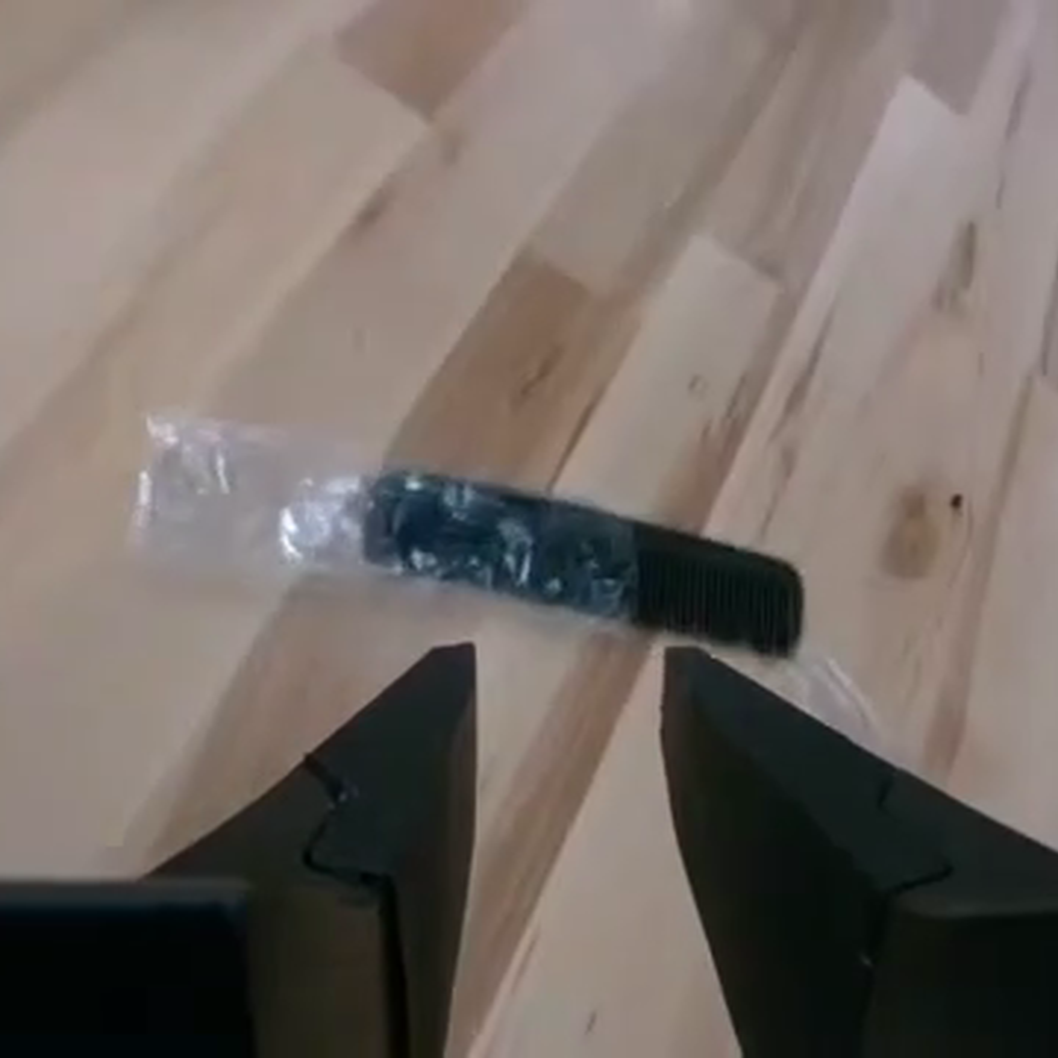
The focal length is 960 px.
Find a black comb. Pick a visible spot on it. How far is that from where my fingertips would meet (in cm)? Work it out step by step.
Where the fingertips would meet: pixel (570, 703), depth: about 11.0 cm
Black comb: pixel (492, 539), depth: about 25.1 cm
Ahead = object depth - fingertip depth = 25.1 - 11.0 = 14.1 cm
Right of the fingertips: about -0.8 cm
Down from the fingertips: about -1.9 cm
Total distance = sqrt(ahead^2 + right^2 + down^2) = sqrt(14.1^2 + (-0.8)^2 + (-1.9)^2) = 14.2 cm
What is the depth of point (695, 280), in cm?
30.8
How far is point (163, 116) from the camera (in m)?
0.261
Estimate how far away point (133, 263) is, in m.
0.244
